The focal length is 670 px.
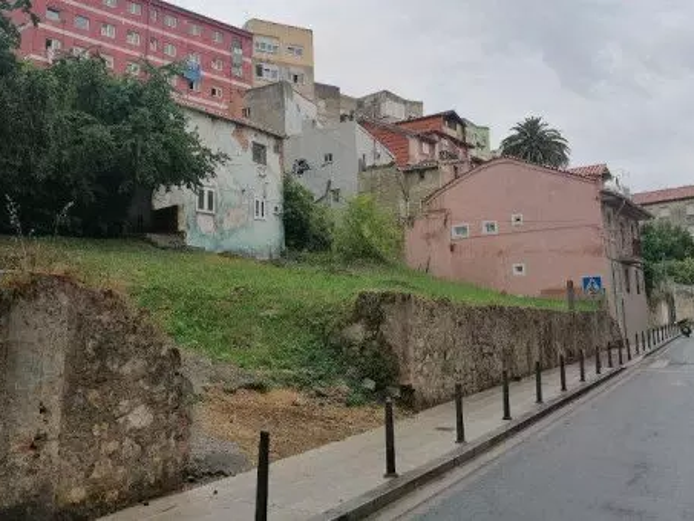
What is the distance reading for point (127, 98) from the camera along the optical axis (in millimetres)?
28886

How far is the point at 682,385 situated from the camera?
18.7 m

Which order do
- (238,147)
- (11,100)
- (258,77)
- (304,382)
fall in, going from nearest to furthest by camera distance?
(304,382) < (11,100) < (238,147) < (258,77)

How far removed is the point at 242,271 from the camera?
77.2ft

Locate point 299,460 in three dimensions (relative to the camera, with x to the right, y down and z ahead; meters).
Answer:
(-0.66, 2.76, 9.20)

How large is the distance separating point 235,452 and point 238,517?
2548mm

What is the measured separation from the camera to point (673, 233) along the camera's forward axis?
76.7 meters

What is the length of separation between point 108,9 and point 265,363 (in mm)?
56413

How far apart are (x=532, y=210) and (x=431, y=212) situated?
6.92 metres

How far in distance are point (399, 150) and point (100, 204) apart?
2992 centimetres

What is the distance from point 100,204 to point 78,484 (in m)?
25.3

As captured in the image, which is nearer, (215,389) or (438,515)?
(438,515)

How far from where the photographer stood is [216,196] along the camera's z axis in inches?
1360

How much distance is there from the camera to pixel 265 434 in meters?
6.06

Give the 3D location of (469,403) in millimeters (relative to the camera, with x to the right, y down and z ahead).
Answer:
(2815, 3294, 15409)

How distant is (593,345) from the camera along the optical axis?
3170 cm

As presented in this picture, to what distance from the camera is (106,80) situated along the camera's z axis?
2900 cm

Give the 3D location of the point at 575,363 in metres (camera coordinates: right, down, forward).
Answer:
(9.22, 4.18, 27.18)

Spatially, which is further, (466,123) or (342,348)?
(466,123)

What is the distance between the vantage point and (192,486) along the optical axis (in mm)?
7736

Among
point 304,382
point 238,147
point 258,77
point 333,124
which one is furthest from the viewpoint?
point 258,77

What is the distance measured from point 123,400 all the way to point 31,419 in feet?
3.72
